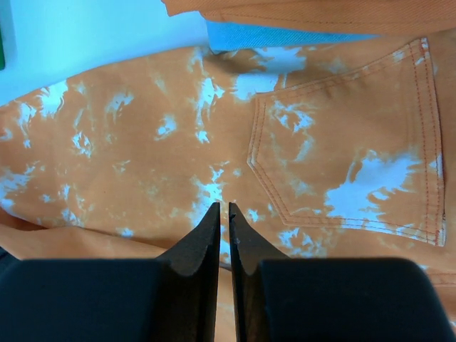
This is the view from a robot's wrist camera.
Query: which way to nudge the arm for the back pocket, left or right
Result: Right
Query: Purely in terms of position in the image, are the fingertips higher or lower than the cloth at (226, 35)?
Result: Lower
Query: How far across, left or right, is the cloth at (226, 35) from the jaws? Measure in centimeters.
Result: 0.3 cm to the right
